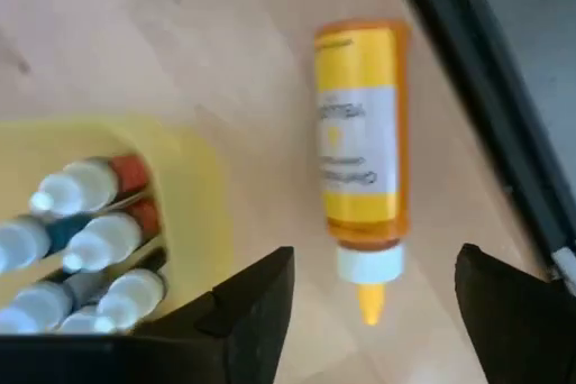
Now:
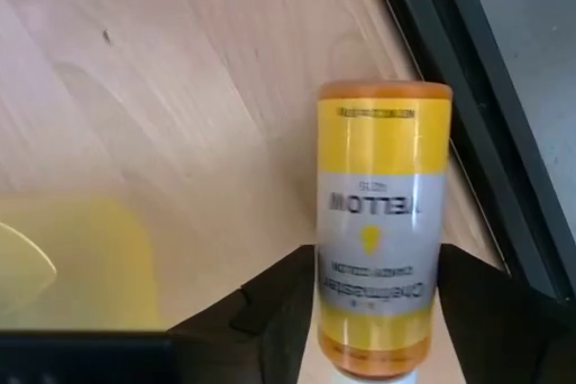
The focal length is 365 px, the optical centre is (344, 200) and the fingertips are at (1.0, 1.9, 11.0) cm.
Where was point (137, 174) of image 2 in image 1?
[202, 107]
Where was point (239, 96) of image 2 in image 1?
[285, 41]
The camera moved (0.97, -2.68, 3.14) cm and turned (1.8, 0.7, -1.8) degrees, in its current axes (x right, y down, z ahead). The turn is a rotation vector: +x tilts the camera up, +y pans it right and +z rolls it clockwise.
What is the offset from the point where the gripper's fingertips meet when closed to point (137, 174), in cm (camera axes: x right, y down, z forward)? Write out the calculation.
Same point in image 1: (202, 107)
Lens distortion: small
Corrected for the turn = (202, 107) rotated by (-1.8, -0.7, 1.8) degrees = (201, 114)
Parallax in x = 201 - 137 = 64 px
Pixels from centre = 201 - 344 = -143 px
Depth = (focal length · move right - pixels from centre · move ahead) / parallax = (365 · 0.97 - (-143) · 3.14) / 64 = (354.05 - (-449.02)) / 64 = 803.07 / 64 = 12.5 cm
Right of the camera = (x - centre x) · depth / focal length = (137 - 344) · 12.5 / 365 = -7.1 cm
Down from the camera = (y - centre y) · depth / focal length = (174 - 200) · 12.5 / 365 = -0.9 cm
Offset = (right, down, depth) - fingertips = (-7.1, -0.9, 12.5) - (1.0, 1.9, 11.0) = (-8.1, -2.8, 1.5) cm
Would the fingertips close on that exact spot? no
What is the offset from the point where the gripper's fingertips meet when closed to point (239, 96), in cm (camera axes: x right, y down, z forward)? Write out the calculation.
Same point in image 1: (285, 41)
Lens distortion: small
Corrected for the turn = (285, 41) rotated by (-1.8, -0.7, 1.8) degrees = (286, 52)
Parallax in x = 286 - 239 = 47 px
Pixels from centre = 286 - 344 = -58 px
Depth = (focal length · move right - pixels from centre · move ahead) / parallax = (365 · 0.97 - (-58) · 3.14) / 47 = (354.05 - (-182.12)) / 47 = 536.17 / 47 = 11.4 cm
Right of the camera = (x - centre x) · depth / focal length = (239 - 344) · 11.4 / 365 = -3.3 cm
Down from the camera = (y - centre y) · depth / focal length = (96 - 200) · 11.4 / 365 = -3.2 cm
Offset = (right, down, depth) - fingertips = (-3.3, -3.2, 11.4) - (1.0, 1.9, 11.0) = (-4.3, -5.1, 0.4) cm
Would the fingertips close on that exact spot? no
